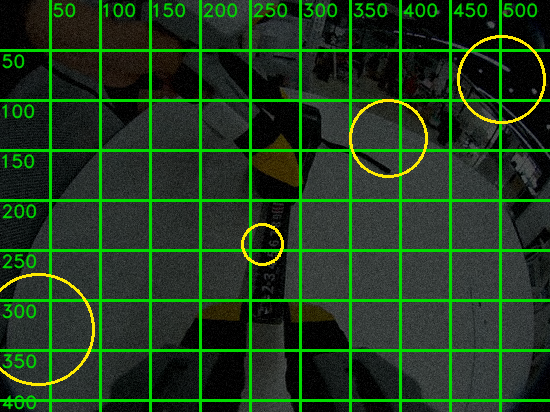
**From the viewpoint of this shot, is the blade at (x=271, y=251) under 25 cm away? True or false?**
true

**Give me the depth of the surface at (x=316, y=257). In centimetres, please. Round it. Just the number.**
17

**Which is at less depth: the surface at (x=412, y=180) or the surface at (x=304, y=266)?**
surface at (x=304, y=266)

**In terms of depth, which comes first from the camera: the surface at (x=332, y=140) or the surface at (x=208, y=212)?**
surface at (x=208, y=212)

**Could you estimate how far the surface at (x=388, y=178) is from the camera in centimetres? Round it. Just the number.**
27

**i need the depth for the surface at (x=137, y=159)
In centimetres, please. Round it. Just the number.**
21

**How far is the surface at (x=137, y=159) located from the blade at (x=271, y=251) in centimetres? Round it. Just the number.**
20

